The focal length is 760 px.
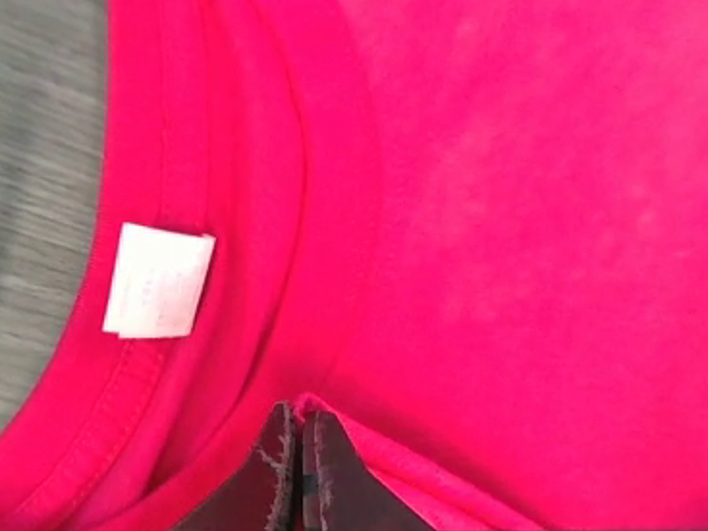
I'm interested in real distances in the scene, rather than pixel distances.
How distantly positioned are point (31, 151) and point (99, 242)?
0.028 m

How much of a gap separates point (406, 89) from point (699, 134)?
90 millimetres

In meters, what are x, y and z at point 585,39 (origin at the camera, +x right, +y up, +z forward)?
(0.064, 0.062, 0.220)

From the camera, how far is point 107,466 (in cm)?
18.6

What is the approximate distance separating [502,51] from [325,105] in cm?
5.3

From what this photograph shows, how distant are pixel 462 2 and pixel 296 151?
6.1cm

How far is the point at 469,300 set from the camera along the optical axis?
0.213 meters

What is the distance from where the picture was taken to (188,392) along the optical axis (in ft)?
0.619

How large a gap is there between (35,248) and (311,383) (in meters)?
0.078

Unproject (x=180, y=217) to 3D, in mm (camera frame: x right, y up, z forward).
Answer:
(-43, 12, 189)

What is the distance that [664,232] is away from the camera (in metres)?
0.228

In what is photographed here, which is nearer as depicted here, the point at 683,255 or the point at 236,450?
the point at 236,450

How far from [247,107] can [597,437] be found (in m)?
0.138

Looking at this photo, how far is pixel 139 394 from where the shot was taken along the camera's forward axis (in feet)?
0.615

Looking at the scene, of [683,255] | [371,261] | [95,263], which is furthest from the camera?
[683,255]

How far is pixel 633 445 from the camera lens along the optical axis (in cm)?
22.7

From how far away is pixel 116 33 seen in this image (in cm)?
18.7

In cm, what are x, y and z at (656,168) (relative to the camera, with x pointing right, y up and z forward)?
(8.8, 2.8, 22.6)

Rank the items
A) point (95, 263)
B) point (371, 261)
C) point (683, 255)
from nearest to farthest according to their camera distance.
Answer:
point (95, 263), point (371, 261), point (683, 255)

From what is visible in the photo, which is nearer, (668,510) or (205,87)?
(205,87)

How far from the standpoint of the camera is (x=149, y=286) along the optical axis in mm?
173

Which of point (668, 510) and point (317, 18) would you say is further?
point (668, 510)

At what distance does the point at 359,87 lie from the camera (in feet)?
0.665
